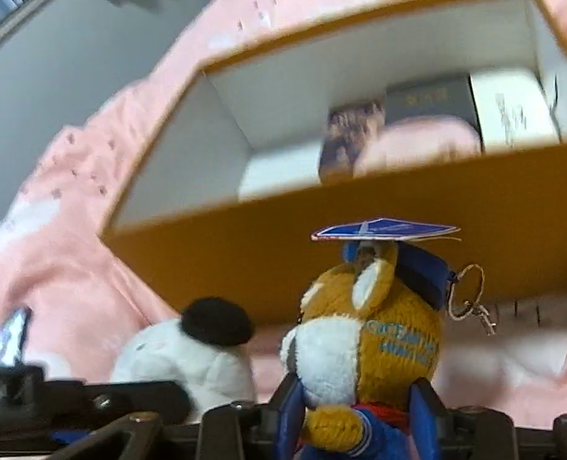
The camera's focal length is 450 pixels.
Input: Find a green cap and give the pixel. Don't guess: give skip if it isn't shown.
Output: skip
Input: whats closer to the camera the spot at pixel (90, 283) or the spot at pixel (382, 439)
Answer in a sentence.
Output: Between the spot at pixel (90, 283) and the spot at pixel (382, 439), the one closer to the camera is the spot at pixel (382, 439).
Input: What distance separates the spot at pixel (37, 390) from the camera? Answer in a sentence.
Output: The z-distance from the camera to the spot at pixel (37, 390) is 13.6cm.
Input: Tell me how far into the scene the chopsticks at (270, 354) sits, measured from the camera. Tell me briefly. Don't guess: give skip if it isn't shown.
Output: skip
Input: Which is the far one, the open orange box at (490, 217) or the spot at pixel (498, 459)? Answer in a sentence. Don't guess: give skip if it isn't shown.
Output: Of the pair the open orange box at (490, 217) and the spot at pixel (498, 459), the one farther out is the open orange box at (490, 217).
